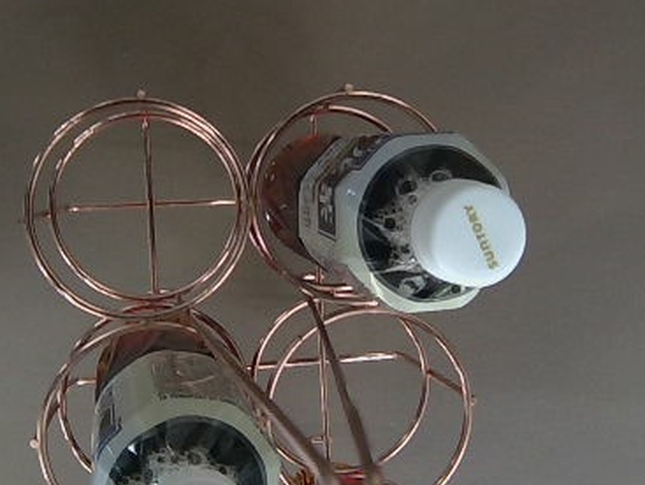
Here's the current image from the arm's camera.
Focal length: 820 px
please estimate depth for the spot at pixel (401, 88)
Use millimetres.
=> 469 millimetres.
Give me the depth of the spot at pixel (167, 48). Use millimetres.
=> 472 millimetres.
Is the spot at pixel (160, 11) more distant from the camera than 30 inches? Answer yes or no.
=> No.
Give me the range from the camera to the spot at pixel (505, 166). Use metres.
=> 0.476 metres.
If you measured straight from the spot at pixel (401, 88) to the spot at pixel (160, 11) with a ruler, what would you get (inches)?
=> 5.8 inches.
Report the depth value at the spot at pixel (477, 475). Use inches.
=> 20.2 inches.
